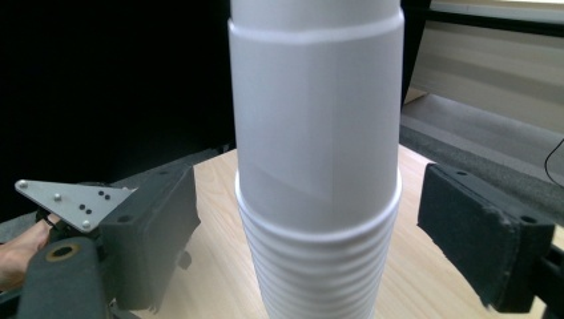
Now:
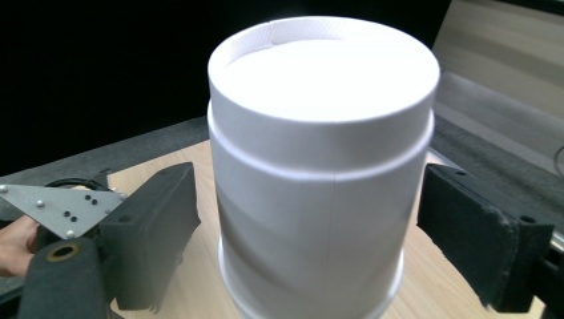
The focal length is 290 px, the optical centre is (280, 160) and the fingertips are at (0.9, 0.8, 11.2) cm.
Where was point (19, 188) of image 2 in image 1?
[37, 183]
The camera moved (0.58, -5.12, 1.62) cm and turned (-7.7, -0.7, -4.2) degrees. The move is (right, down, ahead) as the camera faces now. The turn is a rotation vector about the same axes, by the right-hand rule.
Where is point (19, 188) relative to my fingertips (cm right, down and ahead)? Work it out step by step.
In image 1: (37, 183)
Lens distortion: small
Without the rotation = (37, 183) rotated by (7.7, 0.7, 4.2) degrees = (43, 126)
Parallax in y = 126 − 188 = -62 px
Pixels from centre = 126 − 160 = -34 px
Depth = (focal length × move down − pixels from centre × move ahead) ÷ parallax = (290 × (-5.12) − (-34) × 1.62) ÷ (-62) = (-1484.8 − (-55.08)) ÷ (-62) = -1429.72 ÷ (-62) = 23.1 cm
Right of the camera ≈ -21.1 cm
Down from the camera ≈ 2.2 cm
From the fingertips = (right, down, depth) − fingertips = (-21.1, 2.2, 23.1) − (0.9, 0.8, 11.2) = (-22.0, 1.4, 11.9) cm
Would the fingertips close on that exact spot? no
